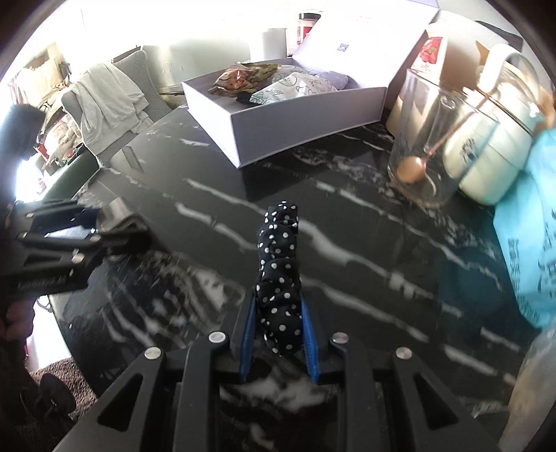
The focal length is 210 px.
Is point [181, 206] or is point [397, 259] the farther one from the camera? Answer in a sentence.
Point [181, 206] is more distant.
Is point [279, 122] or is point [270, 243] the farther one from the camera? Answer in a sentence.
Point [279, 122] is more distant.
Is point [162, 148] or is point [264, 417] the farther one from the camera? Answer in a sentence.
Point [162, 148] is more distant.
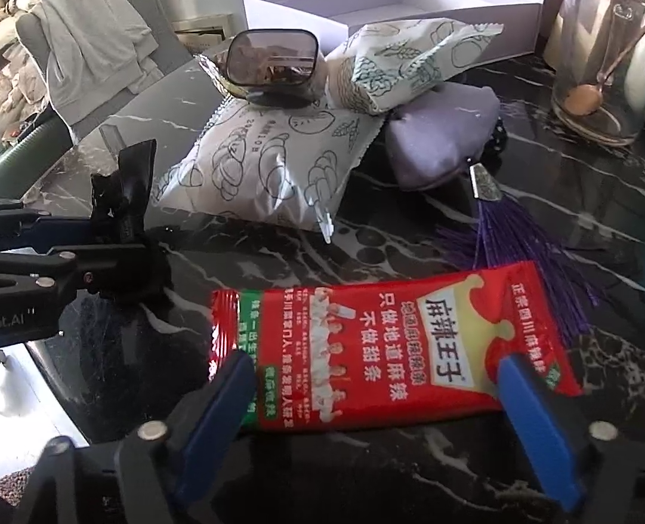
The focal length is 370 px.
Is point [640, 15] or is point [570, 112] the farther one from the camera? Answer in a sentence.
Point [570, 112] is more distant.
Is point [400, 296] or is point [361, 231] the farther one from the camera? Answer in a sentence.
Point [361, 231] is more distant.
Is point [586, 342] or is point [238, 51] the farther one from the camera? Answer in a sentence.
Point [238, 51] is more distant.
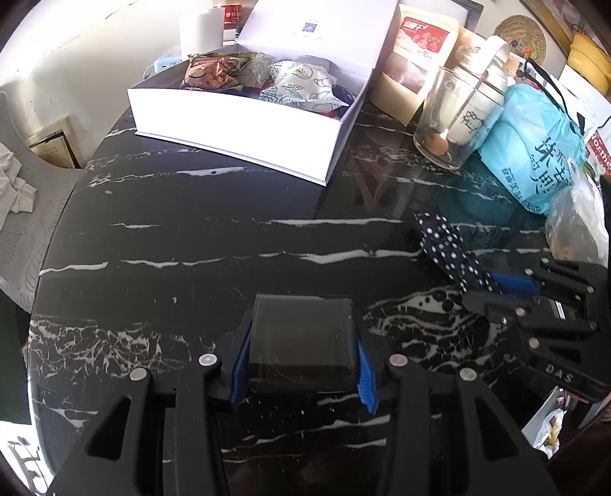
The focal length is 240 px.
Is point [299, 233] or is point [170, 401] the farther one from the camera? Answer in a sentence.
Point [299, 233] is more distant.
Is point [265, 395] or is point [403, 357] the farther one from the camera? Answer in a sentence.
Point [265, 395] is more distant.
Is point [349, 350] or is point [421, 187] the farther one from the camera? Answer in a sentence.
Point [421, 187] is more distant.
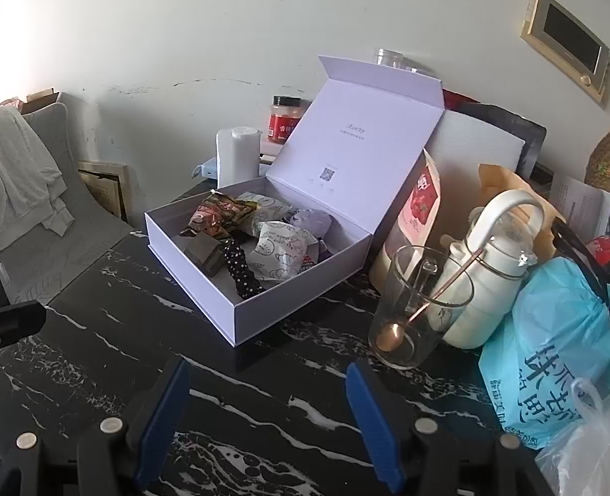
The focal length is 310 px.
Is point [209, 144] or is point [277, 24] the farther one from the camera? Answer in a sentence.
Point [209, 144] is more distant.
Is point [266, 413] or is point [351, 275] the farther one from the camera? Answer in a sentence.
Point [351, 275] is more distant.
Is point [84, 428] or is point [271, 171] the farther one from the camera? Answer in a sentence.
Point [271, 171] is more distant.
